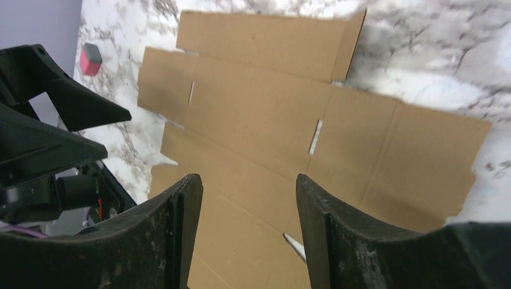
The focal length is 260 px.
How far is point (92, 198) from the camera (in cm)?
48.2
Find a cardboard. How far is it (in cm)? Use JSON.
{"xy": [299, 46], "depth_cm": 22.9}
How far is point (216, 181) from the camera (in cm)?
30.0
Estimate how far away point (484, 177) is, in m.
0.154
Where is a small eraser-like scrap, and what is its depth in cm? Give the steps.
Position in the image: (91, 59)
Edge pixels: (87, 75), (93, 44)
Apparent size = sqrt((93 - 87)^2 + (75 - 44)^2) = 32 px
Physical size ≈ 5.8 cm
Distance = focal length * physical size / apparent size = 260 * 5.8 / 32 = 47.1 cm
